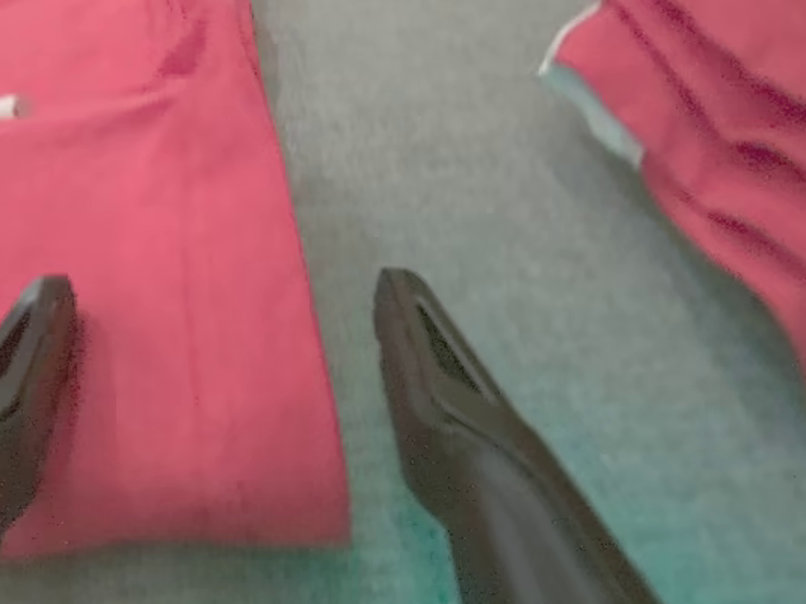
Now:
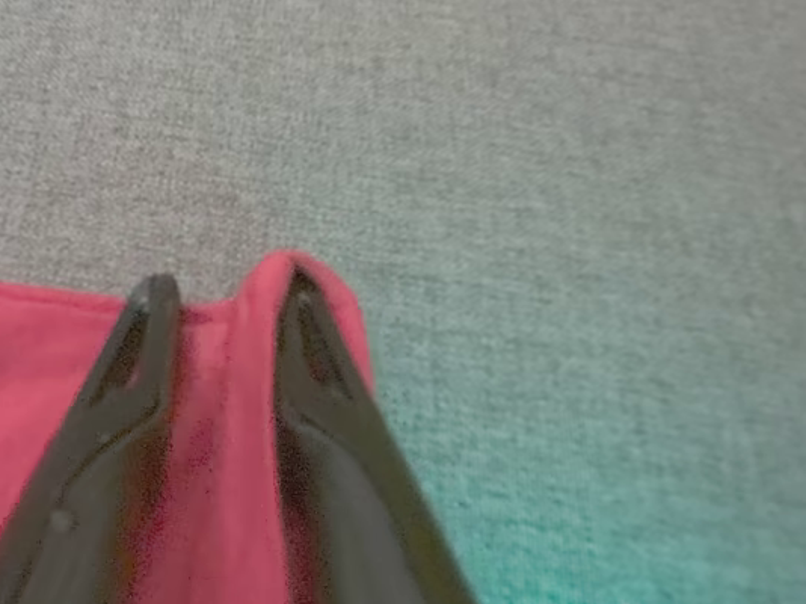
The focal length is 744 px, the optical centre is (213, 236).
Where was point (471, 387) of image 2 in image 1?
[324, 54]
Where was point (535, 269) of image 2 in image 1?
[348, 17]
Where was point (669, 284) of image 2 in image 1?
[420, 7]
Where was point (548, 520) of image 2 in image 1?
[374, 79]
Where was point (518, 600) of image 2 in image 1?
[365, 103]
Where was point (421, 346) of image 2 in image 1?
[295, 49]
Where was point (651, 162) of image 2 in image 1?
out of view
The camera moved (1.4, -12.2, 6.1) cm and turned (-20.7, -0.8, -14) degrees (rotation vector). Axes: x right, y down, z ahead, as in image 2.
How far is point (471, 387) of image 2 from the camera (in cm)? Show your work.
In image 1: (324, 54)
Lens distortion: small
With the camera's turn undone = (324, 54) rotated by (20.7, 0.8, 14) degrees = (439, -229)
Parallax in y = -229 − 387 = -616 px
Pixels from centre = -229 − 236 = -465 px
Depth = (focal length × move down − pixels from centre × move ahead) ÷ parallax = (744 × (-12.2) − (-465) × 6.1) ÷ (-616) = (-9076.8 − (-2836.5)) ÷ (-616) = -6240.3 ÷ (-616) = 10.1 cm
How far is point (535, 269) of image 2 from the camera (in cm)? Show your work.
In image 1: (348, 17)
Lens distortion: small
With the camera's turn undone = (348, 17) rotated by (20.7, 0.8, 14) degrees = (481, -272)
Parallax in y = -272 − 269 = -541 px
Pixels from centre = -272 − 236 = -508 px
Depth = (focal length × move down − pixels from centre × move ahead) ÷ parallax = (744 × (-12.2) − (-508) × 6.1) ÷ (-541) = (-9076.8 − (-3098.8)) ÷ (-541) = -5978 ÷ (-541) = 11.0 cm
